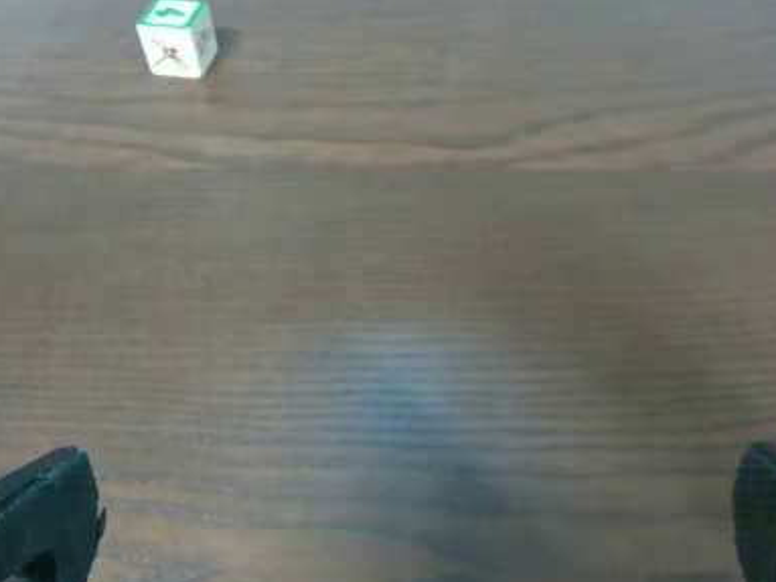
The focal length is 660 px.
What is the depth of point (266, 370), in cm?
24.5
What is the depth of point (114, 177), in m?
0.308
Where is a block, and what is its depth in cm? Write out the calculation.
Pixel: (175, 27)
Edge pixels: (140, 38), (215, 38)
Span in pixels = 215 − 140 = 75 px
True span ≈ 3.8 cm
Depth = focal length × true span / span in pixels = 660 × 3.8 / 75 = 33.4 cm
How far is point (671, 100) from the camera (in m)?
0.345
